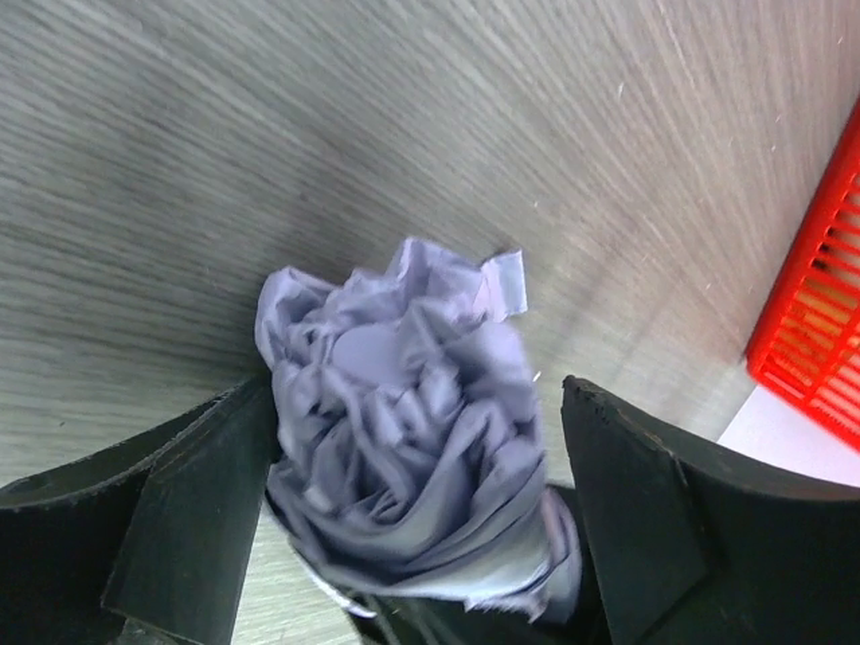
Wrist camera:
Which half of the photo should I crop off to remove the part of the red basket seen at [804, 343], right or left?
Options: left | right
right
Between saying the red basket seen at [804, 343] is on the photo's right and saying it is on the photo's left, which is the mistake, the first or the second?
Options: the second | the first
the second
